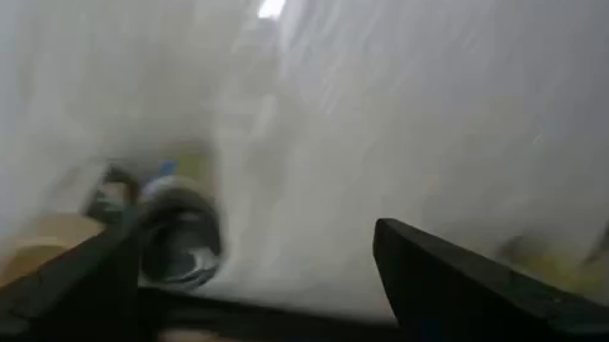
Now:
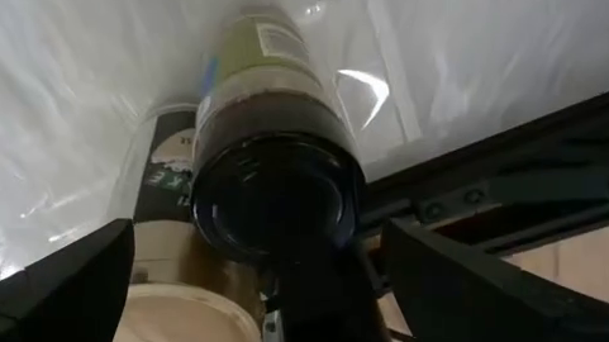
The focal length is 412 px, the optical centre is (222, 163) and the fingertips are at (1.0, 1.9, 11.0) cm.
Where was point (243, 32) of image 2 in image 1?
[193, 159]
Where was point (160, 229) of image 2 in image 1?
[84, 219]
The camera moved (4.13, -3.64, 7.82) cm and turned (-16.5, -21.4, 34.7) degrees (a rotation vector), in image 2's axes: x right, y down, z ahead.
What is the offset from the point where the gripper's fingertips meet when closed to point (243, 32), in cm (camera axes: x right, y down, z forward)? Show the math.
Same point in image 1: (193, 159)
Lens distortion: small
Corrected for the turn = (193, 159) rotated by (16.5, 21.4, -34.7) degrees = (309, 11)
Parallax in x = 309 - 243 = 66 px
Pixels from centre = 309 - 222 = 87 px
Depth = (focal length * move right - pixels from centre * move ahead) / parallax = (412 * 4.13 - 87 * 7.82) / 66 = (1701.56 - 680.34) / 66 = 1021.22 / 66 = 15.5 cm
Right of the camera = (x - centre x) * depth / focal length = (243 - 222) * 15.5 / 412 = 0.8 cm
Down from the camera = (y - centre y) * depth / focal length = (32 - 163) * 15.5 / 412 = -4.9 cm
Offset = (right, down, depth) - fingertips = (0.8, -4.9, 15.5) - (1.0, 1.9, 11.0) = (-0.2, -6.8, 4.5) cm
Would closing now pinch that exact spot? no
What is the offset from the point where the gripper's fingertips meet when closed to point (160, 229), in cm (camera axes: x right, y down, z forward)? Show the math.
Same point in image 1: (84, 219)
Lens distortion: small
Corrected for the turn = (84, 219) rotated by (16.5, 21.4, -34.7) degrees = (254, 126)
Parallax in y = 126 - 229 = -103 px
Pixels from centre = 126 - 163 = -37 px
Depth = (focal length * move down - pixels from centre * move ahead) / parallax = (412 * (-3.64) - (-37) * 7.82) / (-103) = (-1499.68 - (-289.34)) / (-103) = -1210.34 / (-103) = 11.8 cm
Right of the camera = (x - centre x) * depth / focal length = (160 - 222) * 11.8 / 412 = -1.8 cm
Down from the camera = (y - centre y) * depth / focal length = (229 - 163) * 11.8 / 412 = 1.9 cm
Offset = (right, down, depth) - fingertips = (-1.8, 1.9, 11.8) - (1.0, 1.9, 11.0) = (-2.8, 0.0, 0.8) cm
Would closing now pinch that exact spot? maybe
